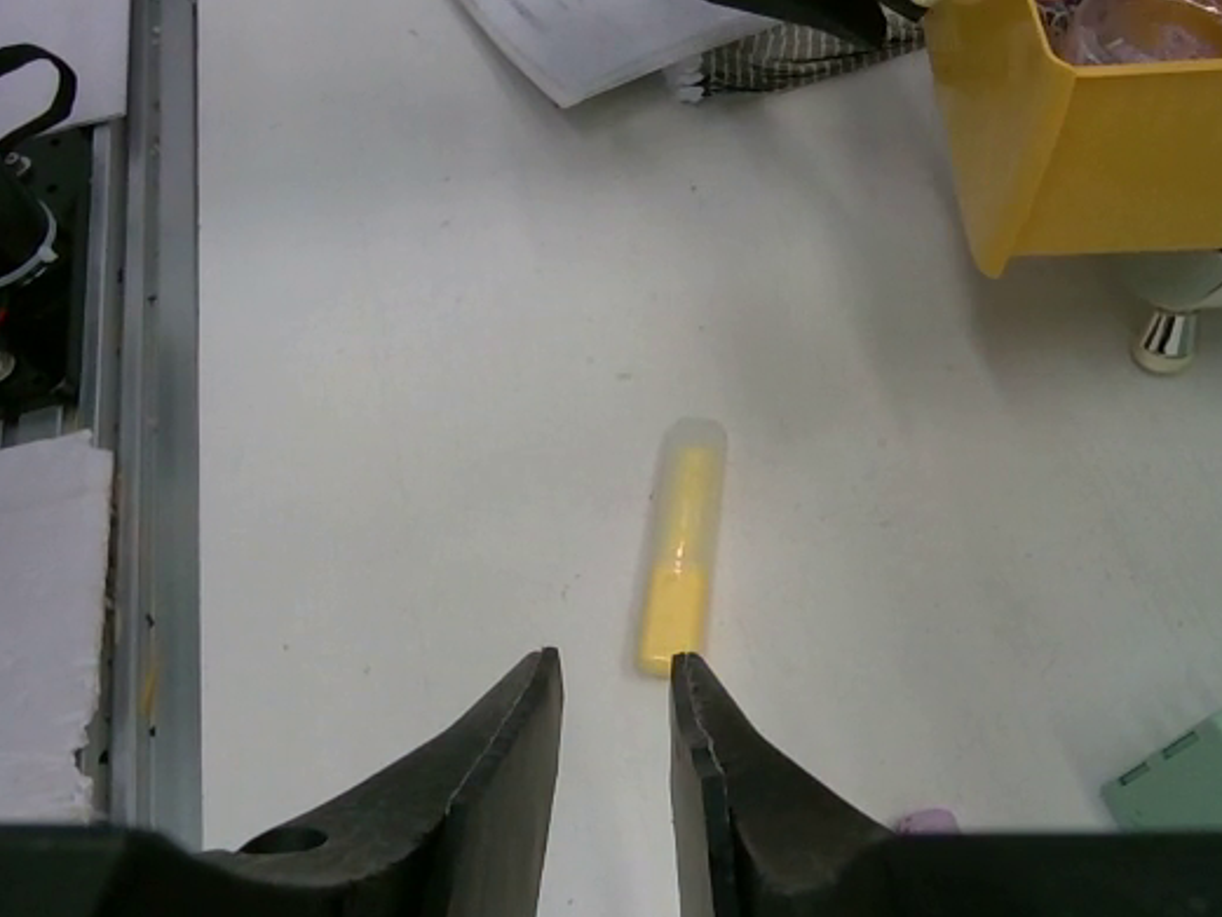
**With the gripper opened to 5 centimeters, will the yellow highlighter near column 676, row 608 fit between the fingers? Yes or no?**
yes

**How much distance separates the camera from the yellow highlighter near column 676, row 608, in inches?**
14.0 inches

